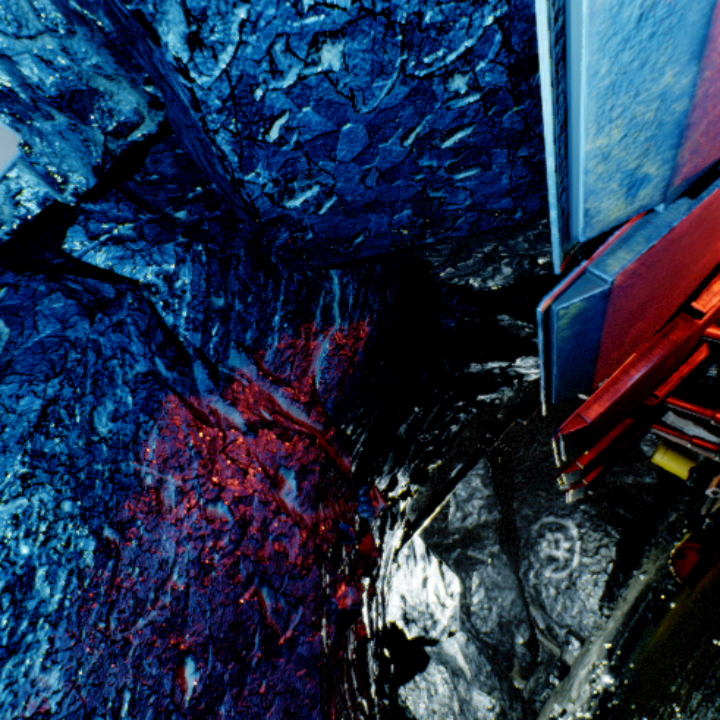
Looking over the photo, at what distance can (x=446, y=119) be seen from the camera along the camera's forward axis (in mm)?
1230

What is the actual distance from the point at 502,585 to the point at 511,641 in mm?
1489

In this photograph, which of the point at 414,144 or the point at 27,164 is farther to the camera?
the point at 27,164

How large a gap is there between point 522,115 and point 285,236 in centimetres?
78

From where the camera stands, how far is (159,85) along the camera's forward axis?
1269 millimetres

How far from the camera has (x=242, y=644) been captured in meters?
1.86

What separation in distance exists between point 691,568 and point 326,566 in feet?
29.7

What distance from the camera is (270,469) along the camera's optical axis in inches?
84.1

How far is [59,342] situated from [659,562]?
559 inches

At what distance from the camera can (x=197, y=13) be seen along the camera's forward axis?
0.88 meters

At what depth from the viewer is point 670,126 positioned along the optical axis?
1320 millimetres

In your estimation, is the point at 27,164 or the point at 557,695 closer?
the point at 27,164

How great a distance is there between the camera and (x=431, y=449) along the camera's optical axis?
581cm

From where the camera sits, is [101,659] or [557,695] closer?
[101,659]

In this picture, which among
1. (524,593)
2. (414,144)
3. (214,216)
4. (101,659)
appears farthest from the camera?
(524,593)

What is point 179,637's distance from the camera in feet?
5.52

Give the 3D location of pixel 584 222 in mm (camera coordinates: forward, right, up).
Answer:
(1593, 771, 478)

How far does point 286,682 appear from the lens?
1.97 m

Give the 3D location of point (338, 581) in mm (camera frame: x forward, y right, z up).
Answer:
(2337, -107, -1070)

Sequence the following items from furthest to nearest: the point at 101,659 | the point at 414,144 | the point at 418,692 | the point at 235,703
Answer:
1. the point at 418,692
2. the point at 235,703
3. the point at 101,659
4. the point at 414,144

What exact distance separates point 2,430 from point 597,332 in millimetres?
3027

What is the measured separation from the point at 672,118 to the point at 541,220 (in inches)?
64.6

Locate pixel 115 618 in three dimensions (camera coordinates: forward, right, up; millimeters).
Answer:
(1524, -775, -812)
